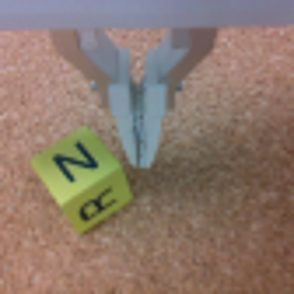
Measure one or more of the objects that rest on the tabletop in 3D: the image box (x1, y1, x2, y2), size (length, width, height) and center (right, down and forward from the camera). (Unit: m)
- yellow letter cube: [32, 126, 133, 234], [0.035, 0.033, 0.035], [-0.032, 0.018, 0.192] m

